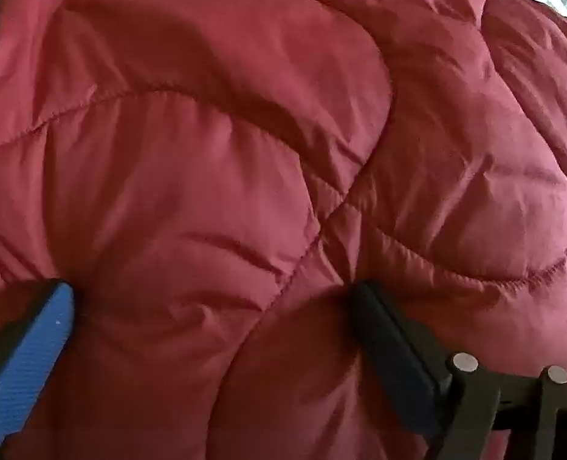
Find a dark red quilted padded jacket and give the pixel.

column 183, row 160

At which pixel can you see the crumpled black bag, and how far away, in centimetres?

I can't answer that: there isn't a crumpled black bag in the photo.

